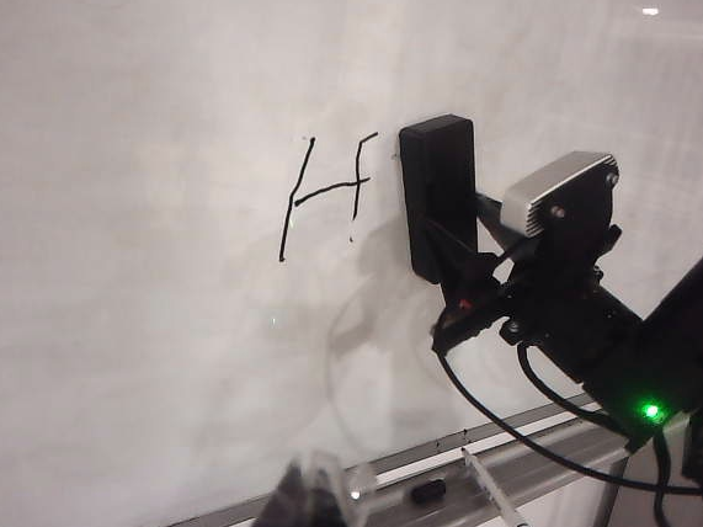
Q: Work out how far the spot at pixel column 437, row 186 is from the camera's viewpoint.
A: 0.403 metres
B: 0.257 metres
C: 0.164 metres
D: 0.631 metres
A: A
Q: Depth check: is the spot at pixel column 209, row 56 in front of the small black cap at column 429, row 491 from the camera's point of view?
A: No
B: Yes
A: B
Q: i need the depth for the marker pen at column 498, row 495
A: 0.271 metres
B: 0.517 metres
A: B
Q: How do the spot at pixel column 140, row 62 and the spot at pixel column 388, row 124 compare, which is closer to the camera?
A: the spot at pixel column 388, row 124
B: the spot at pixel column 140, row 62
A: B
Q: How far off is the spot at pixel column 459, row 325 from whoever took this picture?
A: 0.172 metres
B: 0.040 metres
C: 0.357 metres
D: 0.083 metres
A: C
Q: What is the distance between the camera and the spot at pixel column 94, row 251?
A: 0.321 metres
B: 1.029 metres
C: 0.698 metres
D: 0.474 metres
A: A
